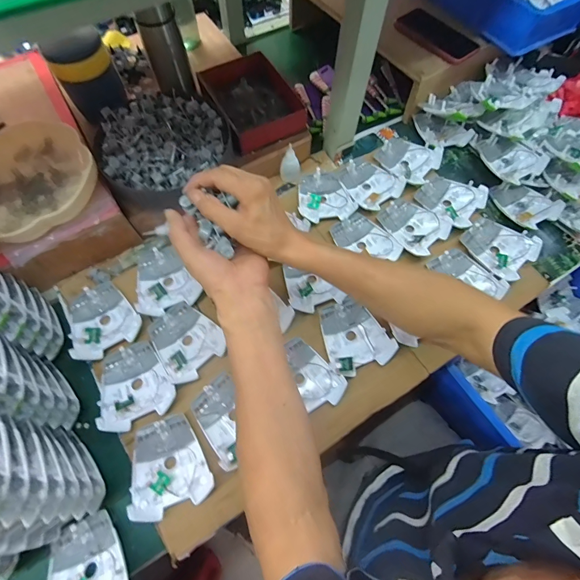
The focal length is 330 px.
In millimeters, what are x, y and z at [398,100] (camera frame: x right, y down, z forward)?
(237, -413, 713)

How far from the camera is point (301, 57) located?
81.7cm

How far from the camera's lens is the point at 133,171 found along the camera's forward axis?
19.65 inches

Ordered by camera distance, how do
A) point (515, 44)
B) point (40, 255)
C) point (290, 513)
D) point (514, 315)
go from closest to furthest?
point (290, 513)
point (514, 315)
point (40, 255)
point (515, 44)

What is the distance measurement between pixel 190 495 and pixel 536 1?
948 millimetres

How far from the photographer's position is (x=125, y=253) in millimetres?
550

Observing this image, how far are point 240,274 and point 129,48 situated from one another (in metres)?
0.608

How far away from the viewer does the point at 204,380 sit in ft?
1.535

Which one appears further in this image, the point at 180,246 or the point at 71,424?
the point at 71,424

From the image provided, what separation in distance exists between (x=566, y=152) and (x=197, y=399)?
0.731 metres

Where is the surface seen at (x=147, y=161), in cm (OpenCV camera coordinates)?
(-22.0, -19.8, 50.4)

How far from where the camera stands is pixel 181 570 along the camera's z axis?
0.750m

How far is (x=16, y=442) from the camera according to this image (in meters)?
0.336

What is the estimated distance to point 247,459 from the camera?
31.9 cm

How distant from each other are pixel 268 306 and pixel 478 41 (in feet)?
2.285

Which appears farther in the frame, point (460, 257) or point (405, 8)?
point (405, 8)

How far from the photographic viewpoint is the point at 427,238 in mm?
555

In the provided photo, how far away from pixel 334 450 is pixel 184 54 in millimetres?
780

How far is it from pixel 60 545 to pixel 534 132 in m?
0.993

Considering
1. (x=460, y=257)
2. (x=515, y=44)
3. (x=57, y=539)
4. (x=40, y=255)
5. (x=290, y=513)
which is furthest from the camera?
(x=515, y=44)

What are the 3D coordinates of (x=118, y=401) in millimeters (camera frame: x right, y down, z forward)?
(-236, 154, 451)

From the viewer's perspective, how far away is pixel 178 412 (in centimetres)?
45.0

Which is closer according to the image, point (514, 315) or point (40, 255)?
point (514, 315)
